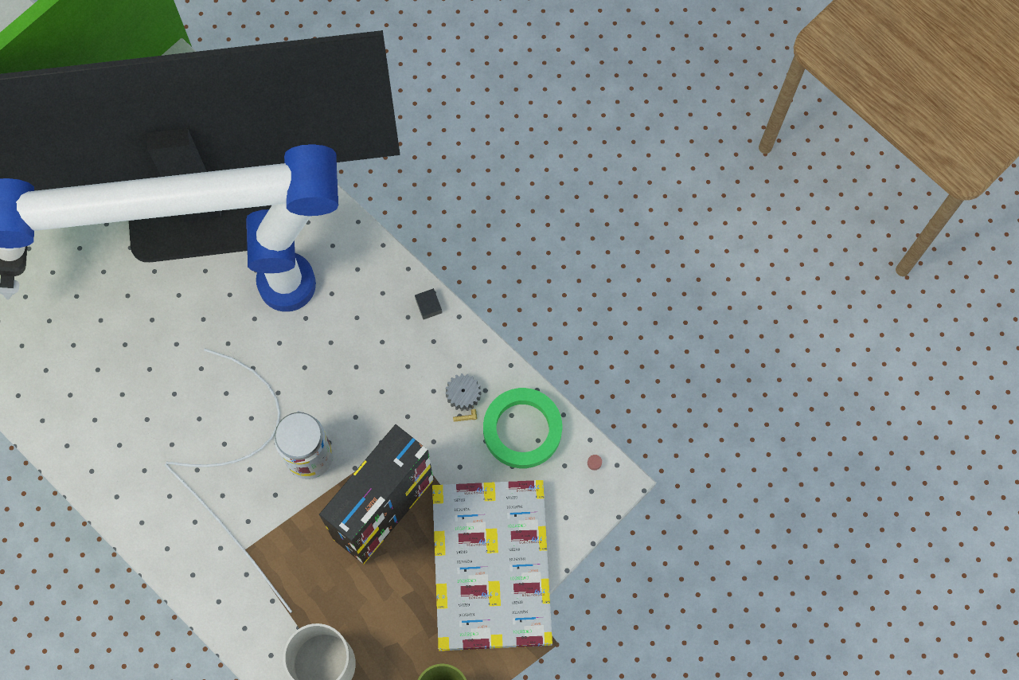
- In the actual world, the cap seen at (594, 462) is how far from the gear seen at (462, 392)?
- 0.22 metres
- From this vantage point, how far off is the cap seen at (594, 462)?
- 2.33 metres
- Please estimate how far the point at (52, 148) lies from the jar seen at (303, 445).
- 0.52 metres
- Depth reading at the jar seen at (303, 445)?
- 2.20 metres
